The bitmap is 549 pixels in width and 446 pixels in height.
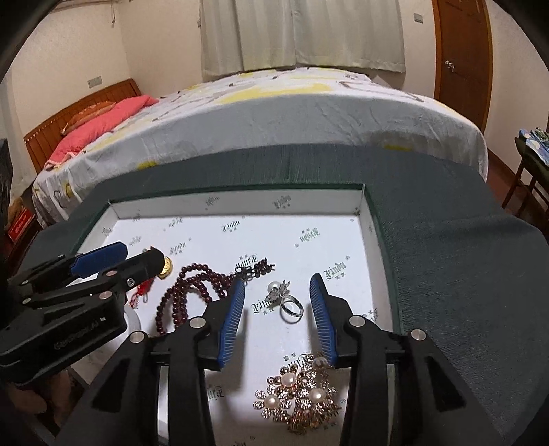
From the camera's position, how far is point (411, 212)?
19.4cm

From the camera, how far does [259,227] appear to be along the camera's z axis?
0.20 m

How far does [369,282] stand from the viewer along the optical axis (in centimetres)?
14.5

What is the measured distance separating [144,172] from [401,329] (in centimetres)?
51.9

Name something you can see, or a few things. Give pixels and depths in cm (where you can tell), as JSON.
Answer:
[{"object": "silver pearl ring", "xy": [291, 308]}, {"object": "dark green cloth", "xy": [446, 257], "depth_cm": 14.6}, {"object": "bead bracelet", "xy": [185, 291]}, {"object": "shallow white-lined tray", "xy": [240, 202], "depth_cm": 20.6}]

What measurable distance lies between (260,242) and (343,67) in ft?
5.63

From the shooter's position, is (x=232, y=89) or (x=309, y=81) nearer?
(x=309, y=81)

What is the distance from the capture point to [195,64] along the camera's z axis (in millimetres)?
1334

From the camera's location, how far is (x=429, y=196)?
21.3cm

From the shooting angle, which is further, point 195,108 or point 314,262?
point 195,108

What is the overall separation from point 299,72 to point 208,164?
101.4 cm

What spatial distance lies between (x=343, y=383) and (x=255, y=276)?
0.10m

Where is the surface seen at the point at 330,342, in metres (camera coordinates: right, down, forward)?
(0.020, 0.043, 0.070)

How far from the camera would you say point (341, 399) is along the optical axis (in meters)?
0.09

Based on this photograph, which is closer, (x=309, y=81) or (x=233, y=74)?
(x=309, y=81)

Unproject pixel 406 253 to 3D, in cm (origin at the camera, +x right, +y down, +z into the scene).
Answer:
(11.3, 2.1, 15.9)

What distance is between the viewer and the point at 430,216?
0.18 m

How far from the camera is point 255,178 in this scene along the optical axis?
0.972 feet
